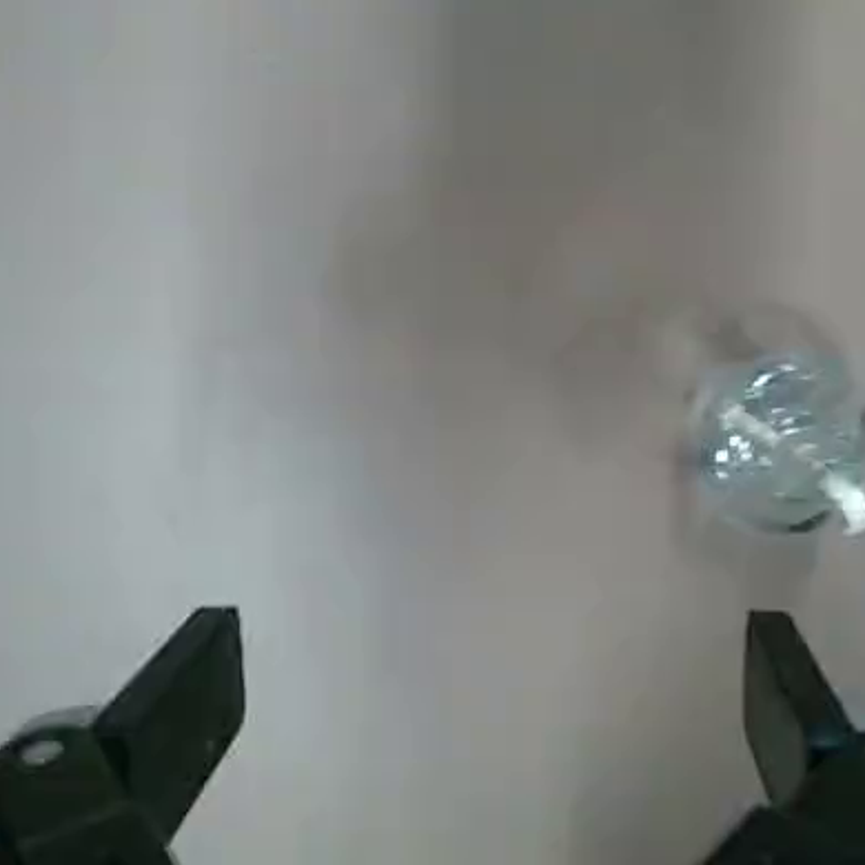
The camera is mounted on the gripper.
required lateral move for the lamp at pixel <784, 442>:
right
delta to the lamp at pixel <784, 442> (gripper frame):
109 mm right, then 20 mm down, then 223 mm forward
